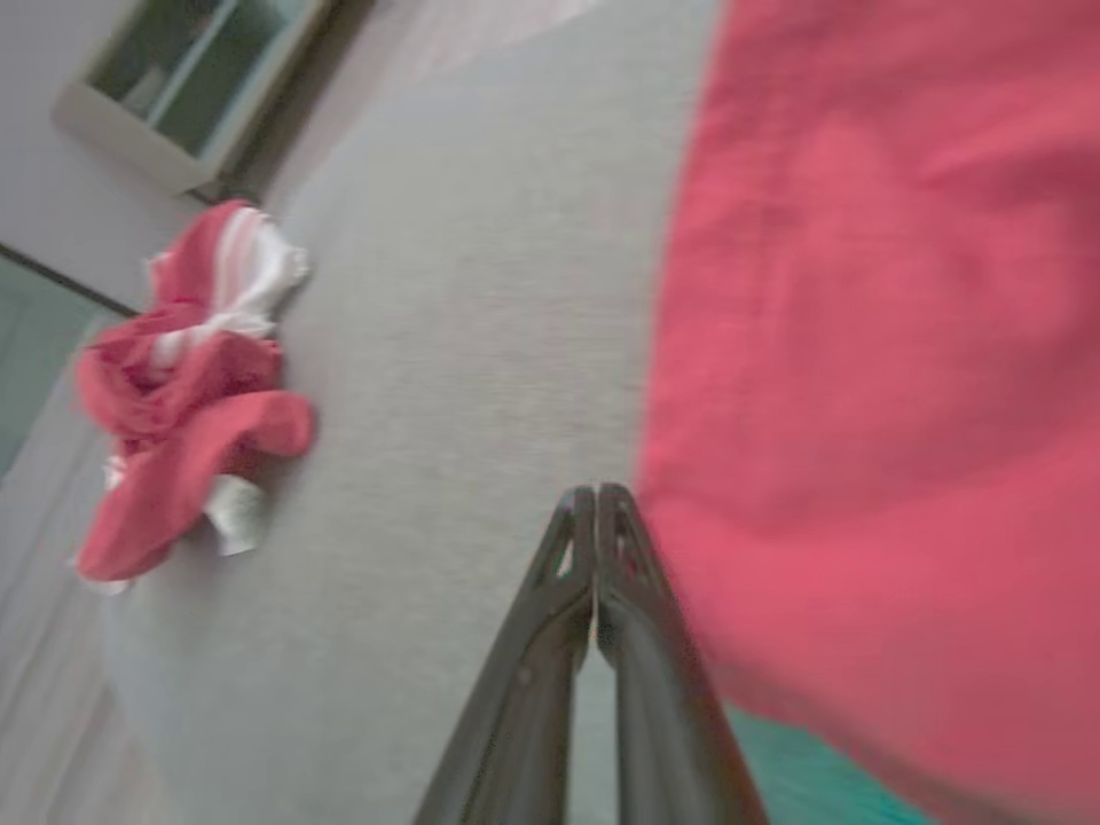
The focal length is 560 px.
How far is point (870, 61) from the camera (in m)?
0.100
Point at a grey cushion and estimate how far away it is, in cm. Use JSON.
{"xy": [478, 219], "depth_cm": 24.9}
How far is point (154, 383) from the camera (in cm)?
28.0
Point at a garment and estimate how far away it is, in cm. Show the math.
Pixel: (182, 368)
Edges: (79, 391), (289, 392)
Size in the image = sqrt((289 - 79)**2 + (392 - 391)**2) = 210 px
Physical size ~ 9.2 cm
Depth = focal length * physical size / size in the image = 560 * 9.2 / 210 = 24.5 cm
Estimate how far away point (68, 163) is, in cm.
158.8
